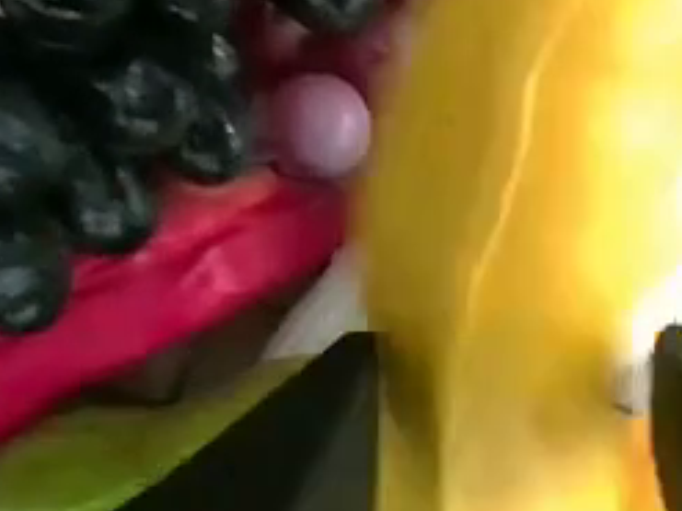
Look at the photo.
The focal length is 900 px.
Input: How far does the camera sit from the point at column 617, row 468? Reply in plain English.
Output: The distance from the camera to the point at column 617, row 468 is 107 millimetres.
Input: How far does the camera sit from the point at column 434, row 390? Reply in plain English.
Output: The distance from the camera to the point at column 434, row 390 is 101 millimetres.
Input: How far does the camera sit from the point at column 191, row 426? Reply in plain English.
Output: The distance from the camera to the point at column 191, row 426 is 153 millimetres.
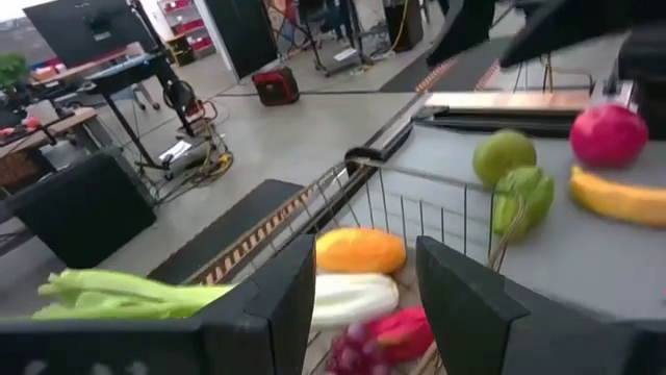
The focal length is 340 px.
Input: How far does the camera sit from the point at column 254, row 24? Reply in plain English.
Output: The distance from the camera to the point at column 254, row 24 is 4631 millimetres.
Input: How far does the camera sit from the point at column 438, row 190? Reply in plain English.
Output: The distance from the camera to the point at column 438, row 190 is 515 millimetres.
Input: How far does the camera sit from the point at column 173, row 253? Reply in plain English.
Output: The distance from the camera to the point at column 173, row 253 is 2068 millimetres.
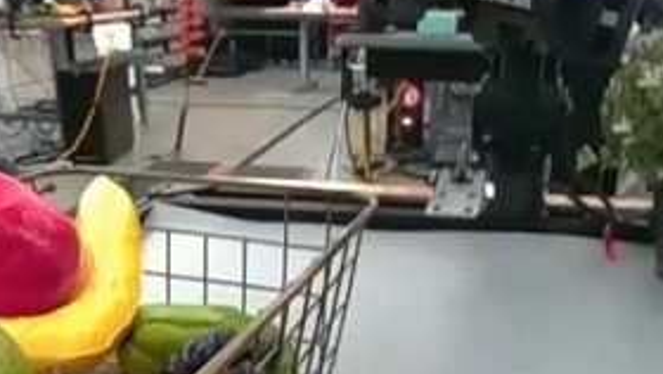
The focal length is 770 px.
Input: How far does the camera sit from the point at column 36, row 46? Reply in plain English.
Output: The distance from the camera to the point at column 36, row 46 is 4011 millimetres.
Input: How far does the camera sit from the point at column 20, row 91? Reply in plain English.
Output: The distance from the camera to the point at column 20, row 91 is 4045 millimetres.
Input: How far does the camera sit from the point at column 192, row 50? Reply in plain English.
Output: The distance from the camera to the point at column 192, row 50 is 4694 millimetres.
